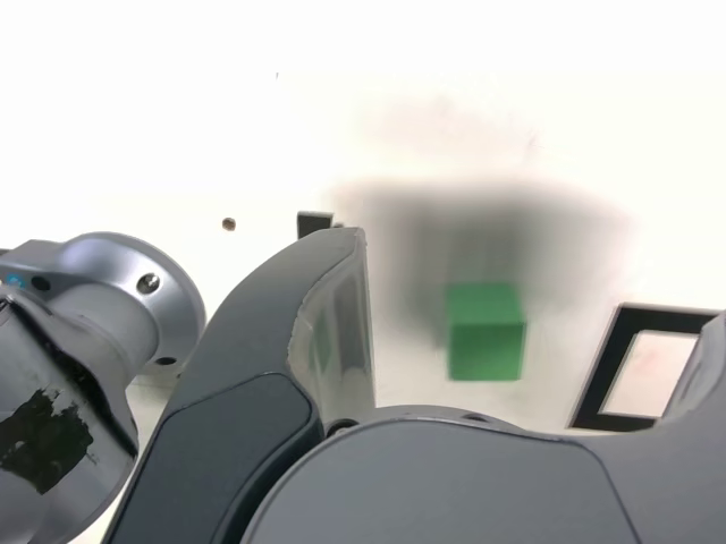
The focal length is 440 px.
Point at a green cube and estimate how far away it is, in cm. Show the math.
Location: (488, 325)
Edge pixels: (486, 283), (486, 380)
Size in pixels = 380 - 283 = 97 px
Actual size: about 5.5 cm
Distance from the camera = focal length * actual size / size in pixels = 440 * 5.5 / 97 = 24.9 cm
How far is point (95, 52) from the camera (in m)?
0.217
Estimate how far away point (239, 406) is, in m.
0.070
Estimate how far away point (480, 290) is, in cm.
25.5
